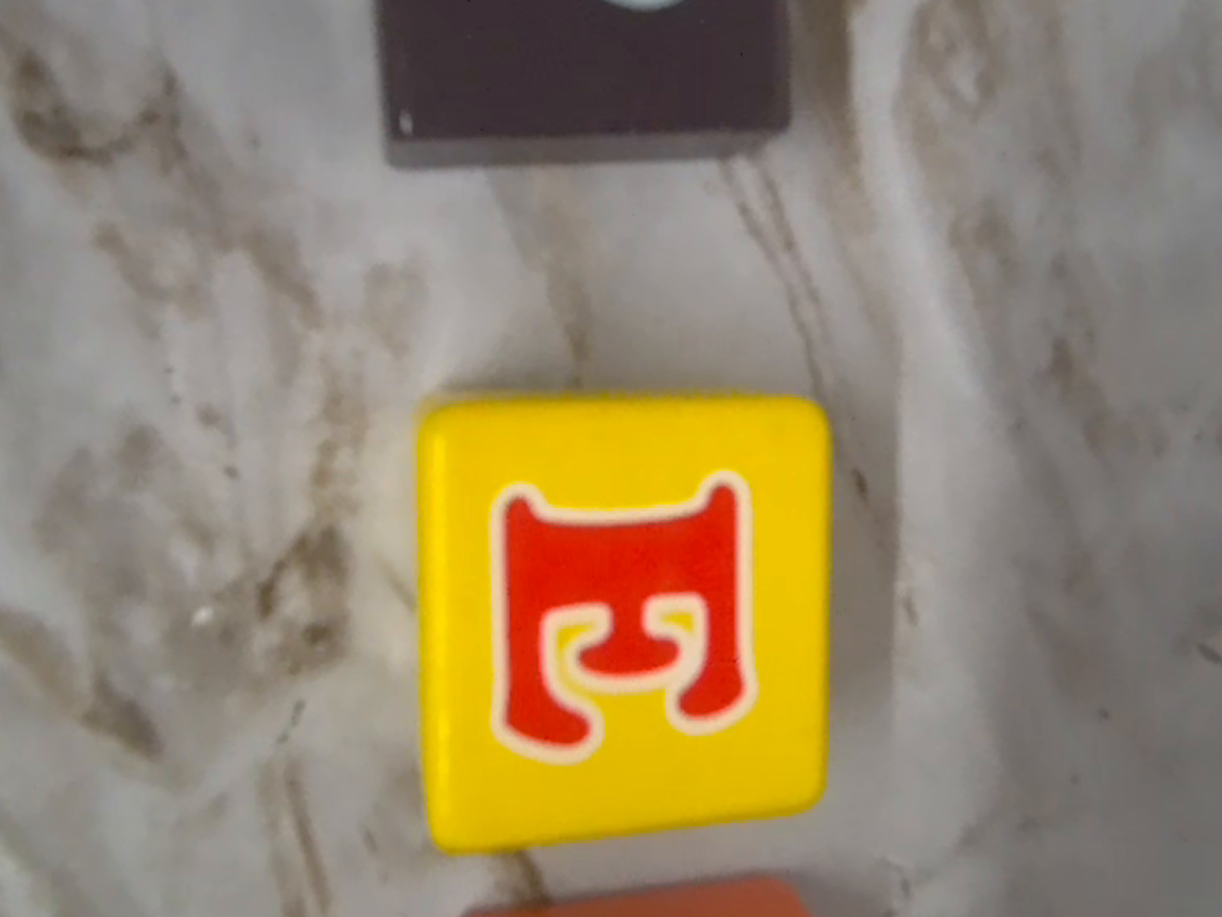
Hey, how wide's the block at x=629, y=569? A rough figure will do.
0.03 m
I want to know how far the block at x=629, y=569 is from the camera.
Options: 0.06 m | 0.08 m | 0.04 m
0.08 m
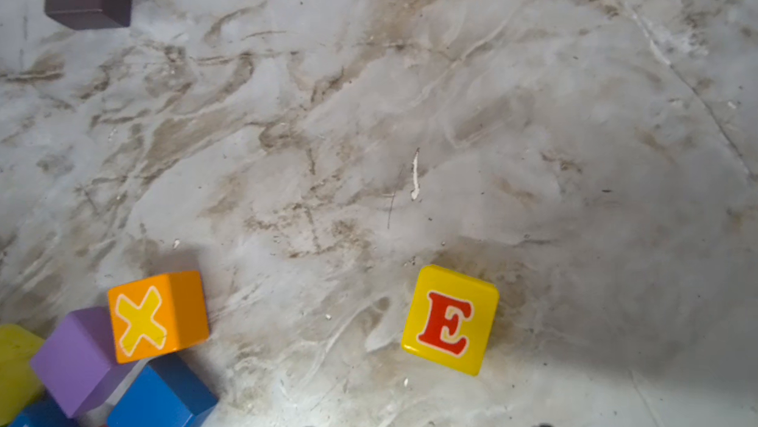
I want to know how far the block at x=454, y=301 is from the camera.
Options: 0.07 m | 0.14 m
0.14 m
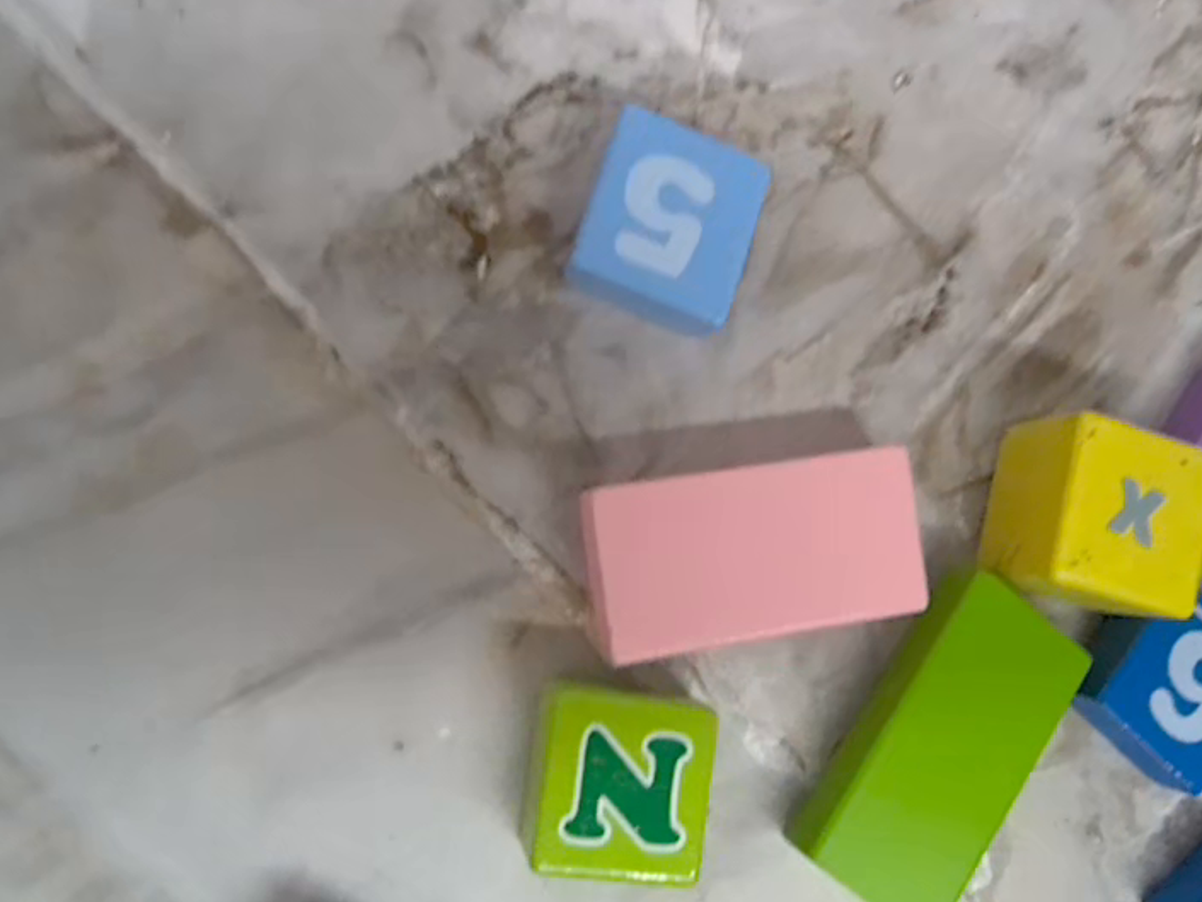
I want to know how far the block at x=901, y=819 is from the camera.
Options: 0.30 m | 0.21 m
0.21 m
